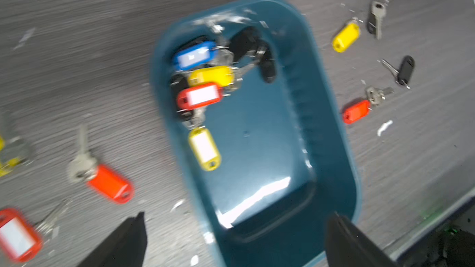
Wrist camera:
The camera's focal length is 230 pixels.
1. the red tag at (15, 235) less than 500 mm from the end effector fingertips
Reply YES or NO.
YES
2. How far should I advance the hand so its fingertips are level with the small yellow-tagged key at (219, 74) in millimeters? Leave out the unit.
171
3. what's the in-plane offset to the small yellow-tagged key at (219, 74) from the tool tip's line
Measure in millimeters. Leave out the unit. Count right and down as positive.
-11, -2
